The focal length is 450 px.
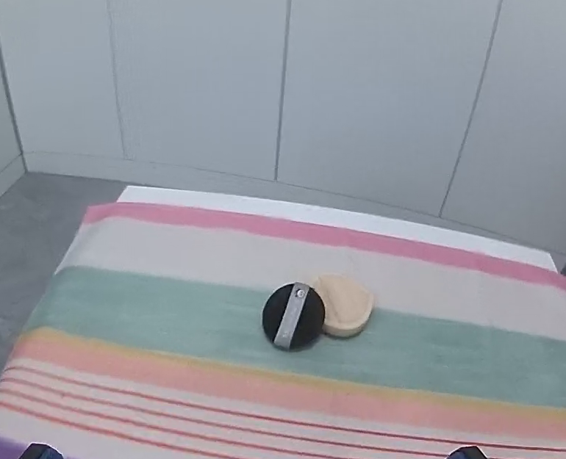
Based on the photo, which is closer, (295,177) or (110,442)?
(110,442)

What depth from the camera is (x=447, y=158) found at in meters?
1.114

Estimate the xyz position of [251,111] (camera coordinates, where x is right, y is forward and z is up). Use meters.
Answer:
(-0.077, 1.159, 0.312)

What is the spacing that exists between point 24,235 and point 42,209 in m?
0.127

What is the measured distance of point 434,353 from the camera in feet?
1.208

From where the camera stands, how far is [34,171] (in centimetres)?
142.2

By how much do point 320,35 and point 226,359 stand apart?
0.880 meters

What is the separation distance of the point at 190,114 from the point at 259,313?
93.3cm

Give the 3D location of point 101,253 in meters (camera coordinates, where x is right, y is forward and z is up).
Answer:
(-0.184, 0.432, -0.019)

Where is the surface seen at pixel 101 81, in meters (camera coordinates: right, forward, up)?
(-0.505, 1.178, 0.445)

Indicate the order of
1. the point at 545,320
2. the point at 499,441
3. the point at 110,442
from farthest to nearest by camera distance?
1. the point at 545,320
2. the point at 499,441
3. the point at 110,442

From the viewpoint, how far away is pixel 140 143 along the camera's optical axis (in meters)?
1.284

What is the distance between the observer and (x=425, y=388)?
1.111 ft

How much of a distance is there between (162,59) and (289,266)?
2.935 feet

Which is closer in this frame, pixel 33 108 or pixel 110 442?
pixel 110 442

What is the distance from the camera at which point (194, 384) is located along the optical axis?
0.322m

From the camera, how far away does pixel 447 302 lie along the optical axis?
16.53 inches

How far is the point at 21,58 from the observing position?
45.67 inches

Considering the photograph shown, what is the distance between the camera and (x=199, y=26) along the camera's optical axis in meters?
1.041

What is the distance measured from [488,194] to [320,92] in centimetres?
51.7

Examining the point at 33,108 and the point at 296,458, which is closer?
the point at 296,458

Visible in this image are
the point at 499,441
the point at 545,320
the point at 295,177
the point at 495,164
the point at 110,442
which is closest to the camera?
the point at 110,442

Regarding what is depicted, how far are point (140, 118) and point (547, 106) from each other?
108.5 cm
